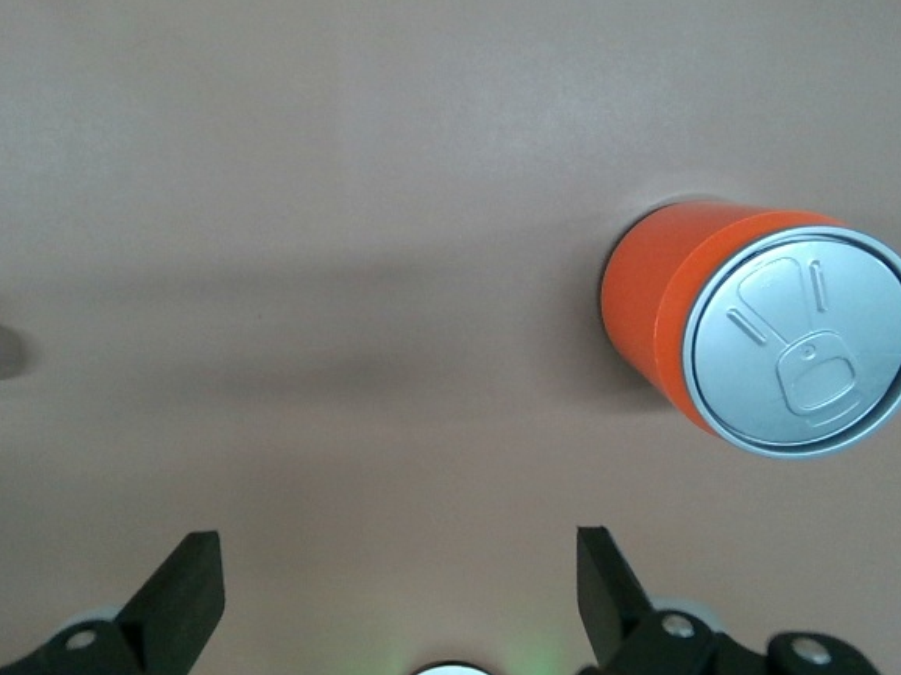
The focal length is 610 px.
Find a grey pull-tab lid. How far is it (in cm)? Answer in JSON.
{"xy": [805, 345], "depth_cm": 40.7}
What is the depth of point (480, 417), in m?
0.633
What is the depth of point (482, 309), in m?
0.607
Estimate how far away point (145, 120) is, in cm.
57.7
